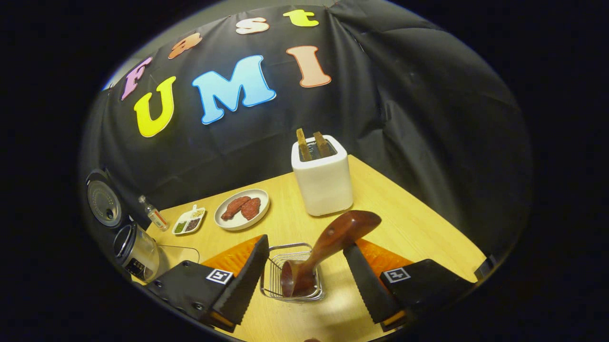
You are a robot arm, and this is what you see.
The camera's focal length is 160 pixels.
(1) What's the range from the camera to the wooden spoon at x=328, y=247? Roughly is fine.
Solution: 4 inches.
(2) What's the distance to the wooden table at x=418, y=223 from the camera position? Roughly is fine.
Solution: 10 inches.
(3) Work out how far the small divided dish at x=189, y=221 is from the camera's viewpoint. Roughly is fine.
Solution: 17 inches.
